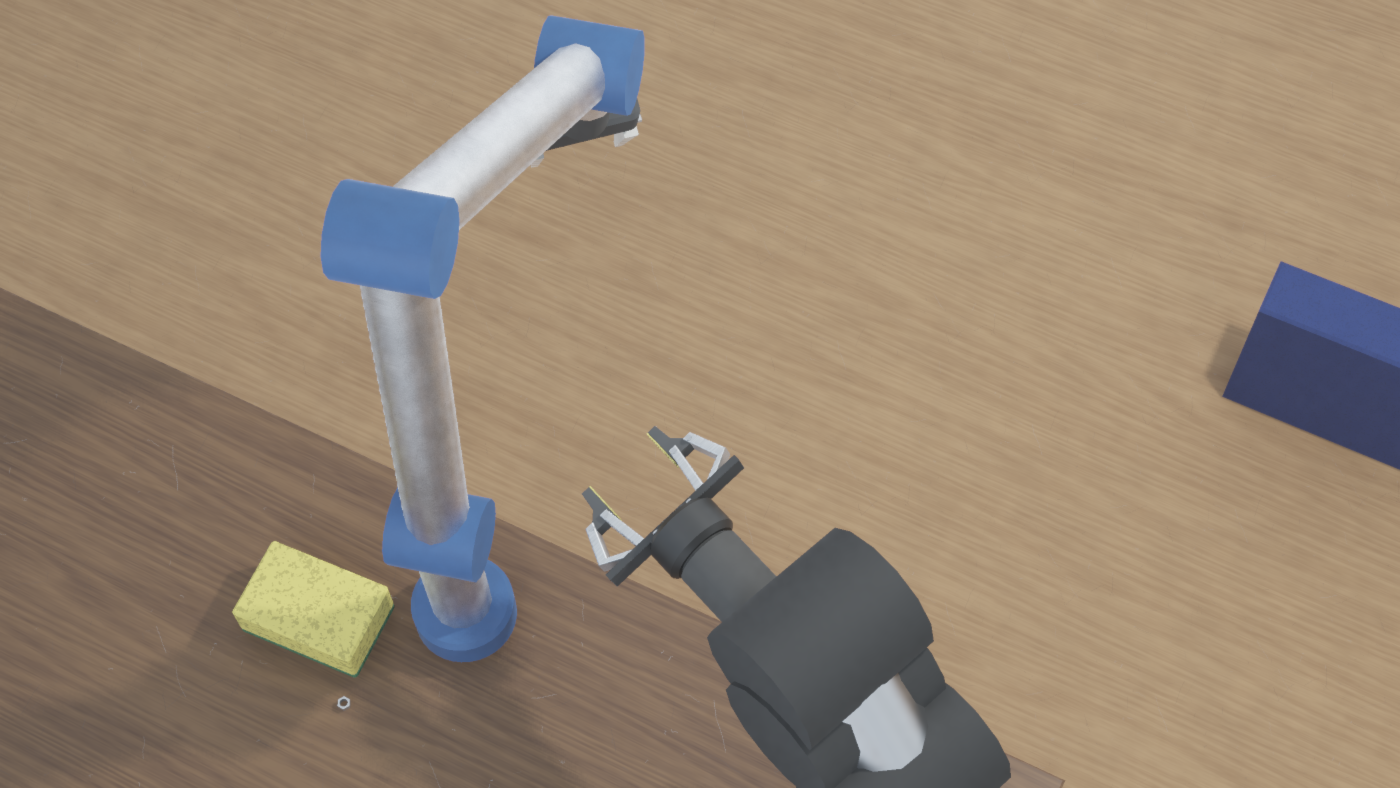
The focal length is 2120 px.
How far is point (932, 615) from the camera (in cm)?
256.8
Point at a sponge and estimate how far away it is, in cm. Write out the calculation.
Location: (314, 609)
Edge pixels: (249, 581), (378, 635)
Span in pixels = sqrt((378 - 249)^2 + (635 - 581)^2) = 140 px
Physical span: about 11.7 cm
Distance from the camera = focal length * physical span / span in pixels = 2120 * 11.7 / 140 = 177.2 cm
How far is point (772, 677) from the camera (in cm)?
142.9
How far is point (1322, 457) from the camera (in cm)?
265.4
